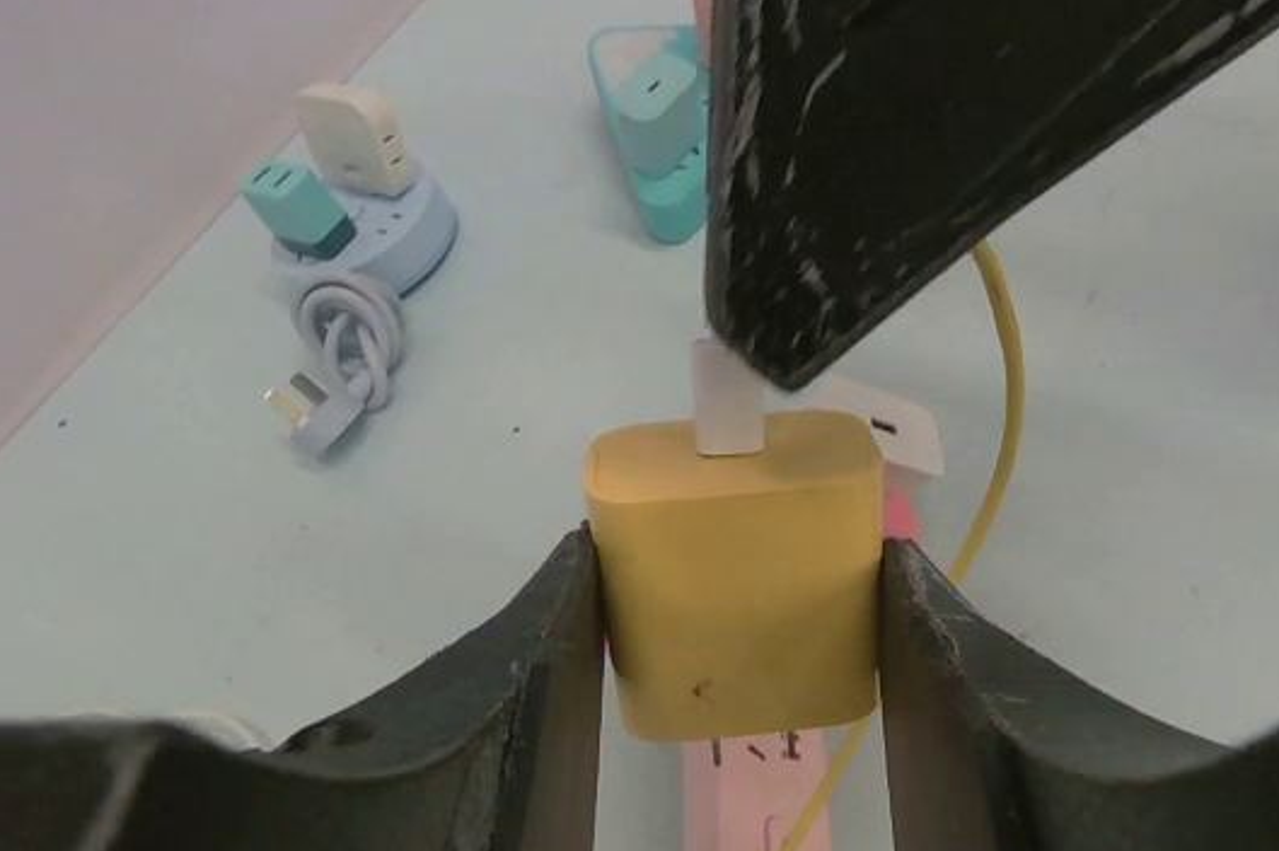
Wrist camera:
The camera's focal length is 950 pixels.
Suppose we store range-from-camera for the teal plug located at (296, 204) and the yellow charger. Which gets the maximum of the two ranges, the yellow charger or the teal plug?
the teal plug
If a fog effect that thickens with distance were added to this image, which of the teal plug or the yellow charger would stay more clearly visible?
the yellow charger
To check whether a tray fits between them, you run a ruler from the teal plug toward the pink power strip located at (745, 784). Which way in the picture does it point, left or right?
right
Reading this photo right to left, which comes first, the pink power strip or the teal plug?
the pink power strip
